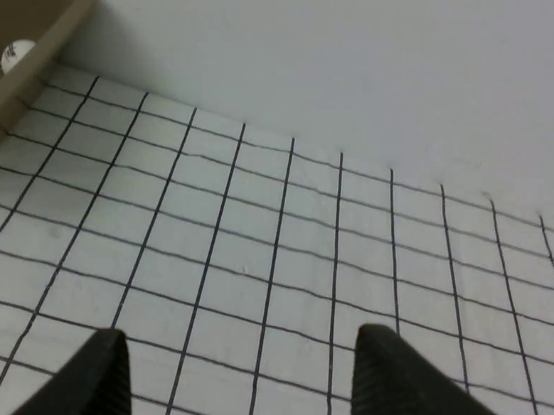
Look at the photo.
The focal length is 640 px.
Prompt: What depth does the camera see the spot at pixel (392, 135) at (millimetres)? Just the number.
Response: 583

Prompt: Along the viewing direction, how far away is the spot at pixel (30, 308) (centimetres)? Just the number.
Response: 39.0

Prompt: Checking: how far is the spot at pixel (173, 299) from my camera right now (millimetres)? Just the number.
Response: 425

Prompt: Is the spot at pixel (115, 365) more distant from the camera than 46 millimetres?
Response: Yes.

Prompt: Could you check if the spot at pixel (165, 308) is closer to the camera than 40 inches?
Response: Yes.

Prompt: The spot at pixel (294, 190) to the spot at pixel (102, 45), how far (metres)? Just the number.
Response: 0.222

